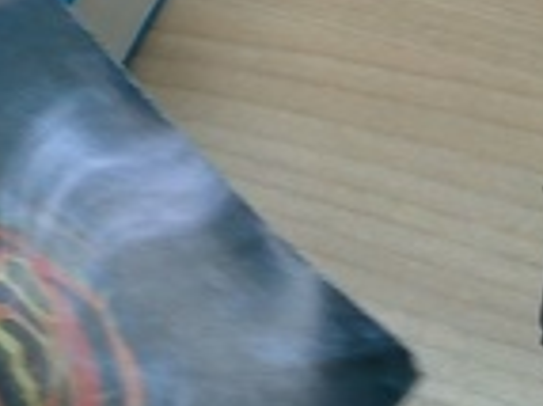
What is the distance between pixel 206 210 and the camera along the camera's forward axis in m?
0.128

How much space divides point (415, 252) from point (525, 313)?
22 mm

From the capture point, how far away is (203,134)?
0.177 m

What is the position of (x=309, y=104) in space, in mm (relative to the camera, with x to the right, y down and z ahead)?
(8, -22, 180)

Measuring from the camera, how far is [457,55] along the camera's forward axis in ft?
0.603

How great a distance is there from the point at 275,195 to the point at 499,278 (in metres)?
0.046

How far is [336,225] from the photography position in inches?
6.57

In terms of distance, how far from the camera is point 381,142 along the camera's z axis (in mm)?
175

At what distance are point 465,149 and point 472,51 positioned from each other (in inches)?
0.99

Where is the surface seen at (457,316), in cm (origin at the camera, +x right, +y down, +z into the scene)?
(3.4, 2.1, 15.8)

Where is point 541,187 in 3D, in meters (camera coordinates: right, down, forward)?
(0.052, -0.003, 0.169)

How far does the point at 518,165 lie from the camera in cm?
17.1

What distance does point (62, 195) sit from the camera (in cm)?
12.6

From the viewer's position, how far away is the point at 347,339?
0.125m

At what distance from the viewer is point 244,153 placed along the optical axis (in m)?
0.175
